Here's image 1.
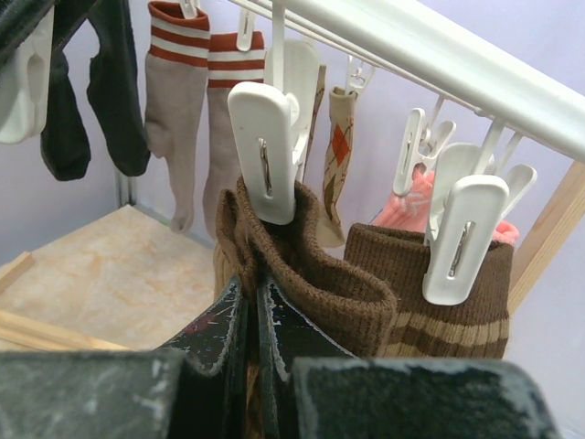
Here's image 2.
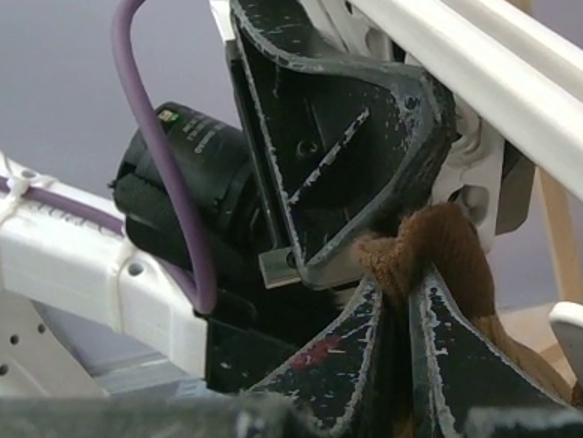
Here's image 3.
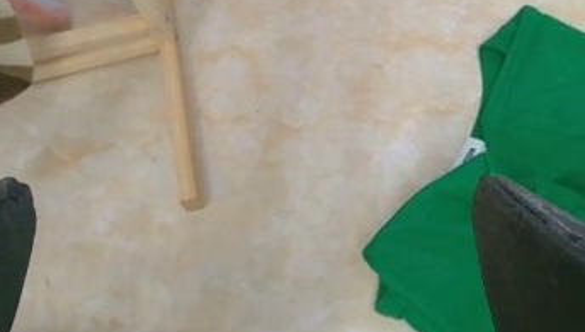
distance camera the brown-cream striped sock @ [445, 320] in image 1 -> 16.6 cm
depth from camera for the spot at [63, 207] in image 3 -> 52.8 cm
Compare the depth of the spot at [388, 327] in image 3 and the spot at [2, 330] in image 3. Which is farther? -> the spot at [388, 327] in image 3
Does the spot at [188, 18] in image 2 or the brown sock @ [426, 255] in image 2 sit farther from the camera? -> the spot at [188, 18] in image 2
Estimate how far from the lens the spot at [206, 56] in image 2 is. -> 66.5 cm
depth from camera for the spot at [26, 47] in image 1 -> 8.9 cm
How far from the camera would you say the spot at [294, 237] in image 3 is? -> 49.8 cm
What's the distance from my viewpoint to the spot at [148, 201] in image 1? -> 81.6 cm
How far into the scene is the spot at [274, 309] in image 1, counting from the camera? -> 10.1 cm
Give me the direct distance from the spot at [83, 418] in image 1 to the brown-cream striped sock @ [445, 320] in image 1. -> 16.0 cm
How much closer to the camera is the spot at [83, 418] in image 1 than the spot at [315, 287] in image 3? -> 45.5 cm
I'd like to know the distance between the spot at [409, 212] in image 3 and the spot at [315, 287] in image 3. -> 8.3 cm
